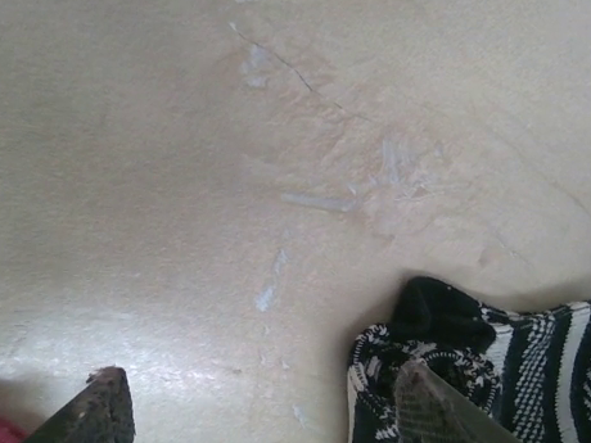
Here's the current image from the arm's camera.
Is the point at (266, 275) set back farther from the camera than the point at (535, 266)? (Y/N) N
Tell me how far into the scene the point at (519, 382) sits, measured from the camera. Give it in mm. 199 mm
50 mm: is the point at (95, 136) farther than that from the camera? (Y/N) Y
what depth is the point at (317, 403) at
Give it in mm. 167 mm
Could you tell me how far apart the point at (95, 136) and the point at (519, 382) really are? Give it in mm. 177 mm
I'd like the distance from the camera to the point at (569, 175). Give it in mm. 204 mm
